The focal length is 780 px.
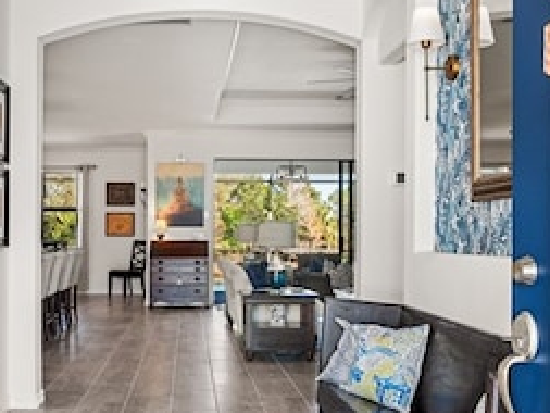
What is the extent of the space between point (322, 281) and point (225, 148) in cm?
397

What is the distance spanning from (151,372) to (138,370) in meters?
0.15

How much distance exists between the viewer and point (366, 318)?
4.01m

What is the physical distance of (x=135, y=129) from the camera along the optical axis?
11997 mm

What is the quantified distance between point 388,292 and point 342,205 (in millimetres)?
7734

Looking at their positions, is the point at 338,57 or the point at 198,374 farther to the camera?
the point at 338,57

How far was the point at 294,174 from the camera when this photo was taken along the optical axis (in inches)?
503

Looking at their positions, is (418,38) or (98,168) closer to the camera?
(418,38)

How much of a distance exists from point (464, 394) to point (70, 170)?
1193cm

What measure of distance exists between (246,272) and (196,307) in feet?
10.1

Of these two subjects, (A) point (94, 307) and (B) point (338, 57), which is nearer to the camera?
(B) point (338, 57)

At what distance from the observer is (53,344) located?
783cm

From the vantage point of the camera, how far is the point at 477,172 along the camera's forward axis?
3479 mm

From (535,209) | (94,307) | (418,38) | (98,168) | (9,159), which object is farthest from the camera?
(98,168)

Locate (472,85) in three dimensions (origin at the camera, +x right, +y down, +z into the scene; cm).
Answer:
(85, -52, 354)

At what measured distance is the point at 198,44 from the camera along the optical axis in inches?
280

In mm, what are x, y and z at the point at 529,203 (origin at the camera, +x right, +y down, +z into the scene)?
(408, -3, 1326)

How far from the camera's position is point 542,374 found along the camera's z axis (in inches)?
48.6

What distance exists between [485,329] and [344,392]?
0.77m

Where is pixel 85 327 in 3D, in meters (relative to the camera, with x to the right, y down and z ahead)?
(-2.33, 1.48, 9.37)

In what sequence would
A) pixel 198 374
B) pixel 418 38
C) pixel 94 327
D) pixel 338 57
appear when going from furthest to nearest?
pixel 94 327 → pixel 338 57 → pixel 198 374 → pixel 418 38

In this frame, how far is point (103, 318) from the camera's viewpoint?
1032cm

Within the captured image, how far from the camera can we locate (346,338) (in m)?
3.85
